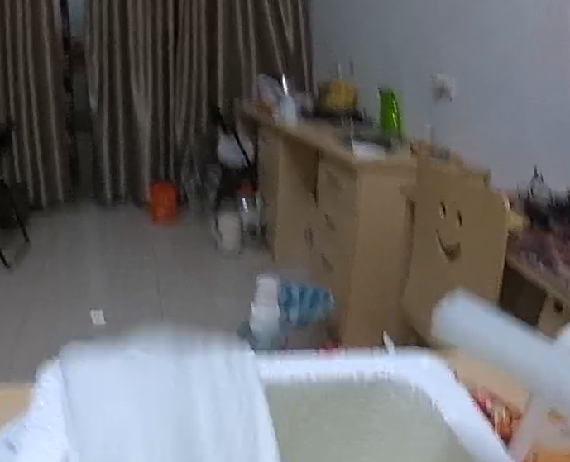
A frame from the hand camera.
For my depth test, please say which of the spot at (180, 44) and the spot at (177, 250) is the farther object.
spot at (180, 44)
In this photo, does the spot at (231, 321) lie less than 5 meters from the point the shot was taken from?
Yes
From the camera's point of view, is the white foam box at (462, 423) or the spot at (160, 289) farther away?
spot at (160, 289)
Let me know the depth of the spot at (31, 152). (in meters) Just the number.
3.18
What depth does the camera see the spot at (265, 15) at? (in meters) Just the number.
3.39
